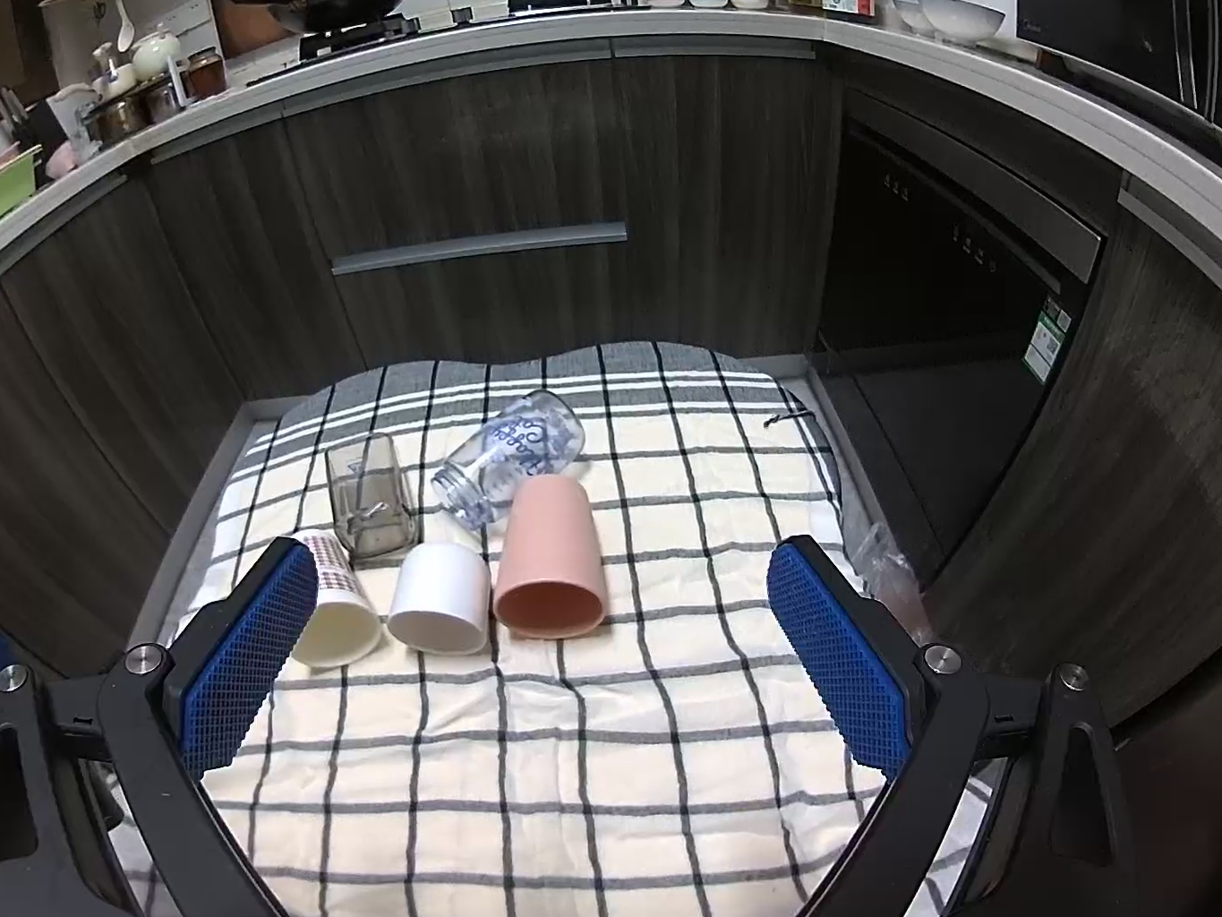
the pink cup seen at 556,559_width = 6.4 cm
